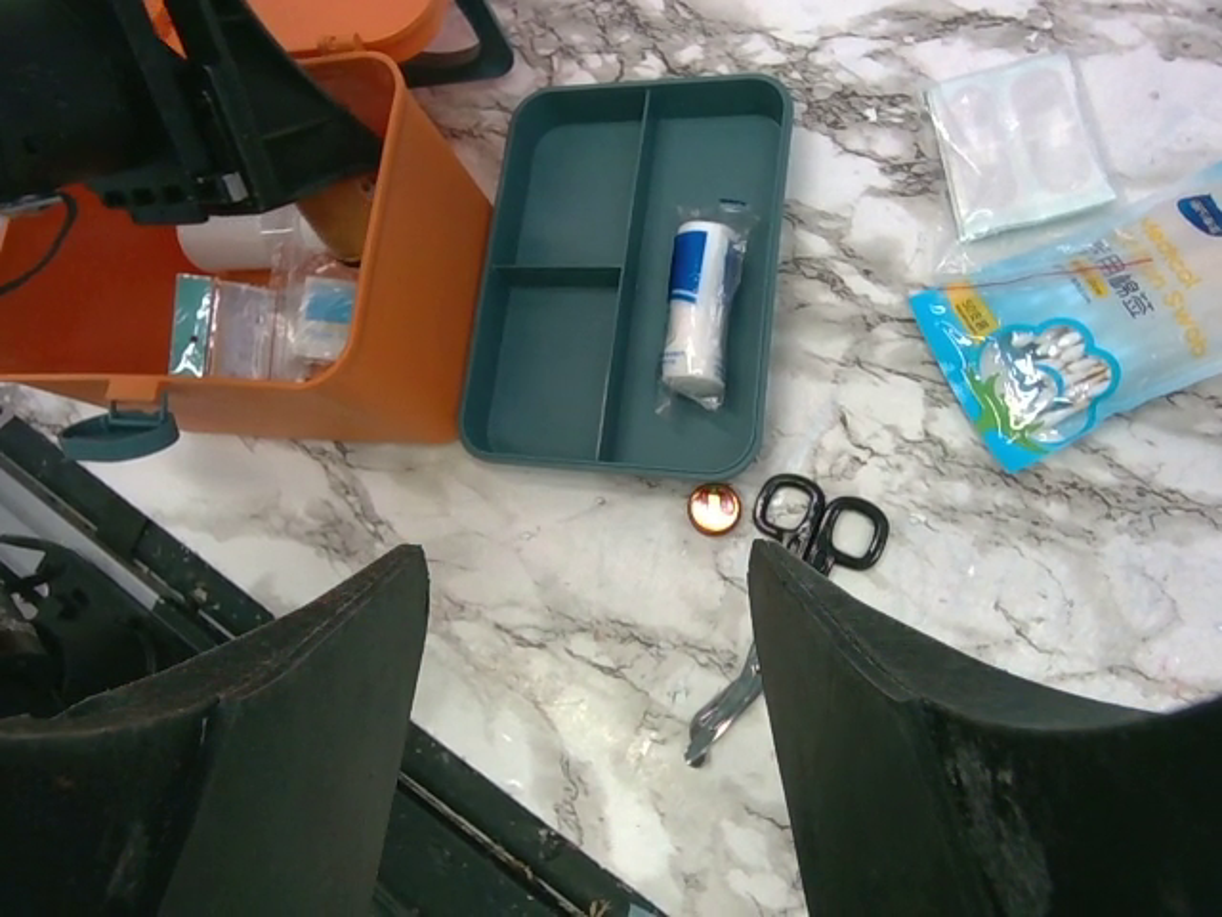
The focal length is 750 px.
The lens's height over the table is 37.0cm.
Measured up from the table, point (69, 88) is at 22.2cm.
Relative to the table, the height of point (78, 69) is 22.2cm.
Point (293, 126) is 14.7cm above the table.
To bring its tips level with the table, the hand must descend 22.8cm.
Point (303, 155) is 13.9cm above the table.
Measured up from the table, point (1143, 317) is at 1.6cm.
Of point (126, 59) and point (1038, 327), point (126, 59) is higher.
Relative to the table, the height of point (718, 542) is 0.0cm.
